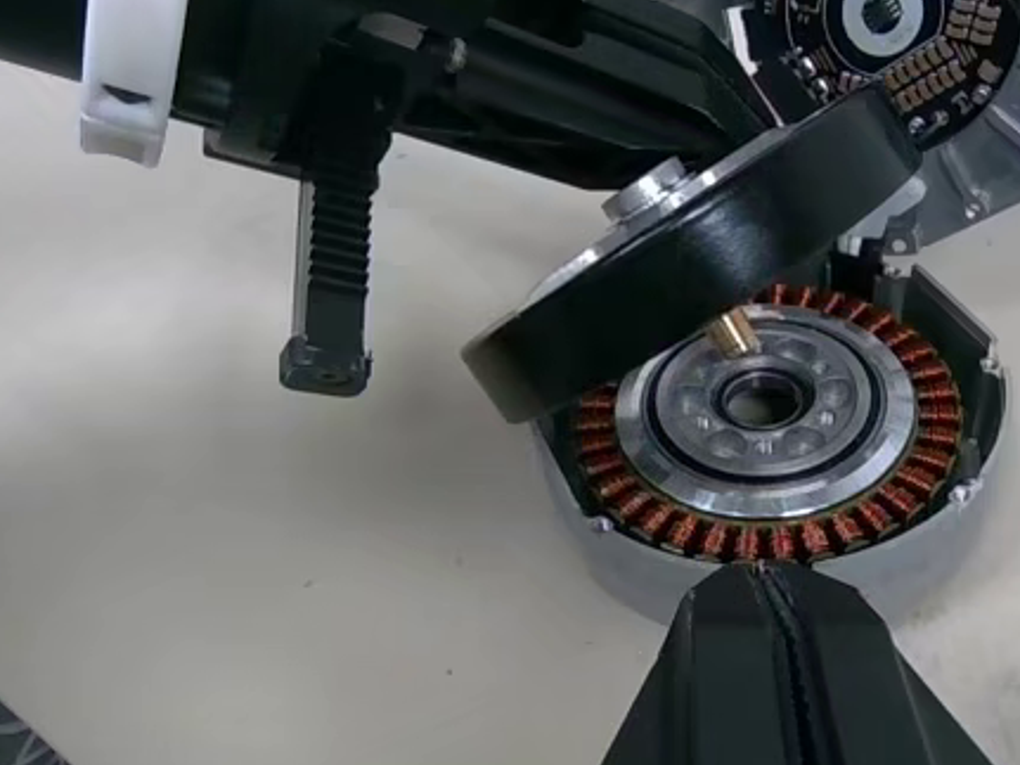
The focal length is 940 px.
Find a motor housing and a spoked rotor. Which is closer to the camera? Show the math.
Motor housing: pixel (775, 432), depth ~ 18.6 cm
Spoked rotor: pixel (694, 245), depth ~ 13.2 cm
Comparison: 13.2 < 18.6
Closer: spoked rotor
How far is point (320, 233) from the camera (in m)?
0.145
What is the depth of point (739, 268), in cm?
13.4
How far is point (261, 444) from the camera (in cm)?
23.0
